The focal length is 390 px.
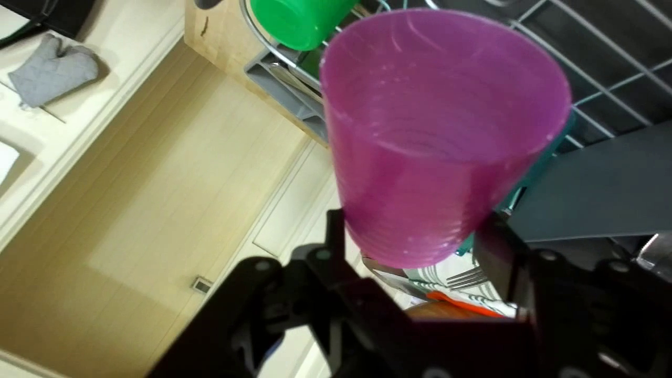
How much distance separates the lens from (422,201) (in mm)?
111

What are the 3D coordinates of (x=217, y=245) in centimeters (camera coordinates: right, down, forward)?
(-84.9, 38.3, 269.2)

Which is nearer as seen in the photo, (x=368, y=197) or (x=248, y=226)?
(x=368, y=197)

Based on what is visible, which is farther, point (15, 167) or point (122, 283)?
point (122, 283)

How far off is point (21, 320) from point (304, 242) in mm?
1726

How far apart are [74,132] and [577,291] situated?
2.09 meters

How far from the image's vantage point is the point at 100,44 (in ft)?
6.06

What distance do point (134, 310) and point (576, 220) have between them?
2710mm

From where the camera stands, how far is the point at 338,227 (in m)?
0.14

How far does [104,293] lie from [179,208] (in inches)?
26.72

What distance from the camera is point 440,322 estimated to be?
0.315 ft

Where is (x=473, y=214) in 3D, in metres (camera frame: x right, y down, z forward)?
(0.042, 0.008, 0.121)

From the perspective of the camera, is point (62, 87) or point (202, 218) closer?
point (62, 87)

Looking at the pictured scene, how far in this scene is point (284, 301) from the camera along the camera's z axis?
0.11 metres

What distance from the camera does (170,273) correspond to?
8.355 feet

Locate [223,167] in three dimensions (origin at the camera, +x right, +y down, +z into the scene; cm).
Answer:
(-83.4, -16.7, 280.0)

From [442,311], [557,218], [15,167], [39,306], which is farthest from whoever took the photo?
[39,306]

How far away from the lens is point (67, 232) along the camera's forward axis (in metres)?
2.36

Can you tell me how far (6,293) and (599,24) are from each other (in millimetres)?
2938

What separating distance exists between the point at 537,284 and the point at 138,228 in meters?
2.78

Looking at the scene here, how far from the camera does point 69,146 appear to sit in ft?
5.66

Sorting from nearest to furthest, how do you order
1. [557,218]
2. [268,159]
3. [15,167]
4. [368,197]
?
[368,197]
[557,218]
[15,167]
[268,159]

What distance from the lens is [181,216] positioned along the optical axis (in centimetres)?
262.8
